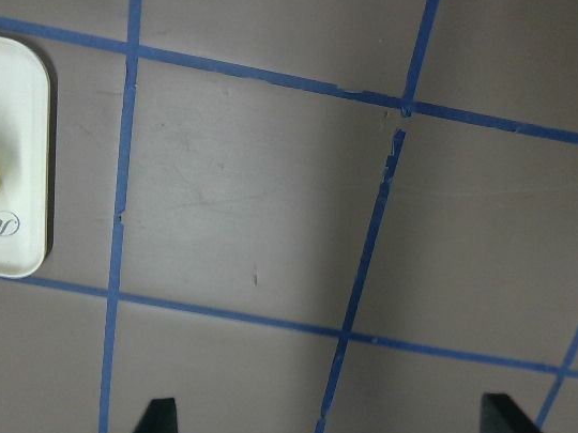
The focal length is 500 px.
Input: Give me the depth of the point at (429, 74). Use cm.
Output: roughly 42.9 centimeters
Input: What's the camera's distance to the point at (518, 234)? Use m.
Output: roughly 0.480 meters
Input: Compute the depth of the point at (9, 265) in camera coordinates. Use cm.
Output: roughly 48.7 centimeters
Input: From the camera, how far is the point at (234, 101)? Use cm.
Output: roughly 43.7 centimeters
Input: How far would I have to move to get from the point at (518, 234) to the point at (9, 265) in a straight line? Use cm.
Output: roughly 49.9 centimeters
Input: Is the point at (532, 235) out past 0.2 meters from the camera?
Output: yes
